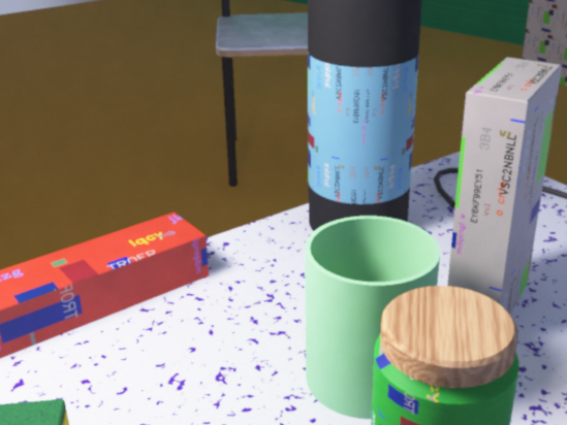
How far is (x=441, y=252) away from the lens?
631 millimetres

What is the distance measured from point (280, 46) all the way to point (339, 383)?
193.1cm

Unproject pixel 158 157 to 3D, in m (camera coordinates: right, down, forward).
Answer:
(-0.442, -0.196, 2.721)

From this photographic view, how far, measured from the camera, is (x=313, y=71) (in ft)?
1.962

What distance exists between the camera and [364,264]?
50.0 centimetres

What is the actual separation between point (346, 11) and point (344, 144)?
10.4 cm

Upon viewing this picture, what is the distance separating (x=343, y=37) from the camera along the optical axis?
563 millimetres

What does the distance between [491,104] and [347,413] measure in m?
0.205

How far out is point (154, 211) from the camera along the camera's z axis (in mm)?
2357

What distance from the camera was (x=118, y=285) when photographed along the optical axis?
0.556 meters

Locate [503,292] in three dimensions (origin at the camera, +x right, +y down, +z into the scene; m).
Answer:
(0.148, 0.054, 0.512)

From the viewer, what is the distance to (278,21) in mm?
2560

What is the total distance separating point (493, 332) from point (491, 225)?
0.155 meters

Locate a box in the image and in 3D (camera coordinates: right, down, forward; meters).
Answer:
(502,177), at (0.136, -0.021, 0.471)

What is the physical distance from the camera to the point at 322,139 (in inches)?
24.14

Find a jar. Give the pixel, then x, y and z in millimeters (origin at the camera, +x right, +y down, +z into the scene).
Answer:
(441, 405), at (70, 85, 336)
